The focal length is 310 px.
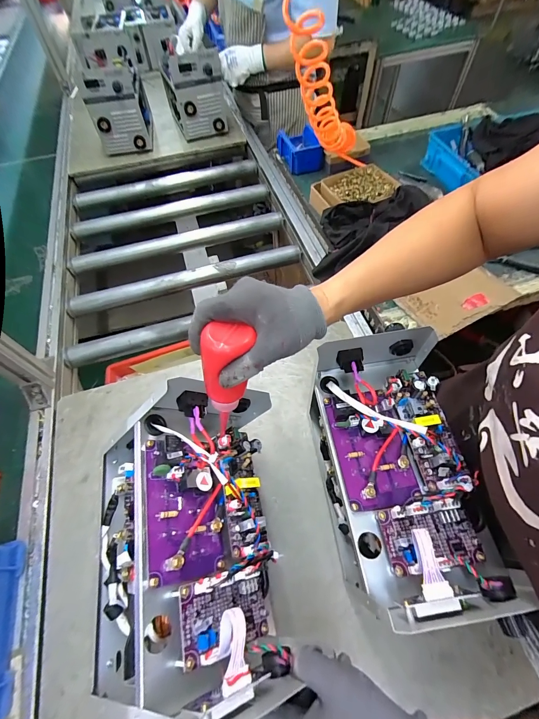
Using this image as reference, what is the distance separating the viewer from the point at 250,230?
886mm

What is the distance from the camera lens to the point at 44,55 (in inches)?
50.41

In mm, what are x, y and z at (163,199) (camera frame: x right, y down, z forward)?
(-362, -546, 1069)

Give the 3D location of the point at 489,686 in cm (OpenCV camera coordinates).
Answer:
(27.4, 40.8, 39.0)

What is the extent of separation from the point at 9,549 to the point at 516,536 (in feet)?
2.038

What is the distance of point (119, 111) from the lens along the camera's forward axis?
0.963 meters

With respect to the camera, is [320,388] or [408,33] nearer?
[320,388]

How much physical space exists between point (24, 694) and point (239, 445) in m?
0.420

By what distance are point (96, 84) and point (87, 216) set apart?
36.1 cm

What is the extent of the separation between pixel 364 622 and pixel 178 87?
1.374 metres

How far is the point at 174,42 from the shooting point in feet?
3.369

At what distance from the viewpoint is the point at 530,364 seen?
214 millimetres

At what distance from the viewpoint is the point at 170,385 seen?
1.105 ft

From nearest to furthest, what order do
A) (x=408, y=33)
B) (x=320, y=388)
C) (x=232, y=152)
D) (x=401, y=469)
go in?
1. (x=401, y=469)
2. (x=320, y=388)
3. (x=232, y=152)
4. (x=408, y=33)

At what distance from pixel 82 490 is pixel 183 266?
0.885 meters

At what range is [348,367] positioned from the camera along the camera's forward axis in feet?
1.295

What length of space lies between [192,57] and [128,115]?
0.255 meters

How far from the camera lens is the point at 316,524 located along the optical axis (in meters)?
0.471

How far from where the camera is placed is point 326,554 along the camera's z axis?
0.457 m

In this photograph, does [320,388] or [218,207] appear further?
[218,207]

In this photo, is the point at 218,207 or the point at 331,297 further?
the point at 218,207

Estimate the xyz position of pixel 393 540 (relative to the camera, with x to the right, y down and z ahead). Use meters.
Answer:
(0.127, 0.185, 0.319)

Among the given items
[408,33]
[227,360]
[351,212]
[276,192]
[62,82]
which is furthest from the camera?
[408,33]
